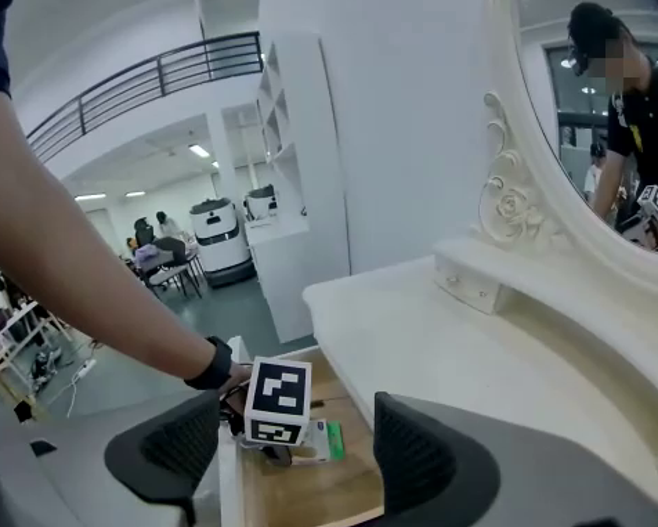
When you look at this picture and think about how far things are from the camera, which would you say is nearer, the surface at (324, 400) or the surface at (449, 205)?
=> The surface at (324, 400)
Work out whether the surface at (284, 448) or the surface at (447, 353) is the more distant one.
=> The surface at (447, 353)
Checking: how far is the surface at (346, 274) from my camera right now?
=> 59.7 inches
